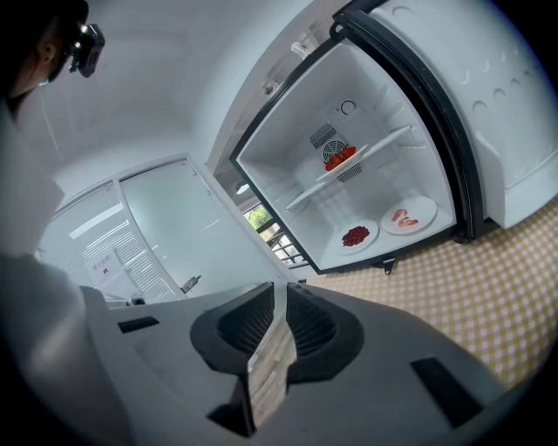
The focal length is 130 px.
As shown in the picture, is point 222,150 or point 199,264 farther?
point 222,150

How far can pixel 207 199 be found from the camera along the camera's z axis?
1553mm

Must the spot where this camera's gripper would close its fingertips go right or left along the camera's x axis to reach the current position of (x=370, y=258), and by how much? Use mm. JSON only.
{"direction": "right", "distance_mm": 239}

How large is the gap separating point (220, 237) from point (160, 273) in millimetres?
743

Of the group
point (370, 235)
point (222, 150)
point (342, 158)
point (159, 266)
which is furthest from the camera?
point (222, 150)

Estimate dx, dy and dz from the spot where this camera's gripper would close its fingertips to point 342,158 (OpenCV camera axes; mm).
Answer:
(155, -200, 173)

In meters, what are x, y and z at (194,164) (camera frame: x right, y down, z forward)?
(-1.177, -0.775, 1.566)

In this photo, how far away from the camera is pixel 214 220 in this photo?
59.98 inches

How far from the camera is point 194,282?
3.686ft

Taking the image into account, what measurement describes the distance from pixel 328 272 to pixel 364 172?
0.348 meters

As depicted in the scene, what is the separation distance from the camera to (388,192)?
0.360 metres

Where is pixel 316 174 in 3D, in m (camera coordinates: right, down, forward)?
(0.135, -0.169, 0.466)

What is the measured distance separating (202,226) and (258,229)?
731 millimetres

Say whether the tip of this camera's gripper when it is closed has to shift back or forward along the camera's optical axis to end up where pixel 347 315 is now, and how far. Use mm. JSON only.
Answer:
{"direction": "back", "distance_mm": 52}

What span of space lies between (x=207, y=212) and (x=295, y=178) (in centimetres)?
138.4

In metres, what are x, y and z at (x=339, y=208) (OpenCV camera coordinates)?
(0.233, -0.044, 0.484)

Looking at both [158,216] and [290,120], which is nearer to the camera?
[290,120]

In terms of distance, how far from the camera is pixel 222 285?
129.1cm

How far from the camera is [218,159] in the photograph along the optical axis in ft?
5.873

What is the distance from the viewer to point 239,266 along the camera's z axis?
1.486 meters

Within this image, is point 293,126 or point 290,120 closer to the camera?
point 290,120

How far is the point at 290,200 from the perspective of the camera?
0.422 meters

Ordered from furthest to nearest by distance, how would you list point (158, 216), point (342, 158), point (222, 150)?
point (222, 150)
point (158, 216)
point (342, 158)

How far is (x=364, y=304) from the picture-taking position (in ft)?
0.203

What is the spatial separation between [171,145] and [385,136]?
2.310 metres

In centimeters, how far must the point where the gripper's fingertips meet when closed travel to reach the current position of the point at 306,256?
30.9

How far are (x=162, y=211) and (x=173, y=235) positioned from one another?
306 millimetres
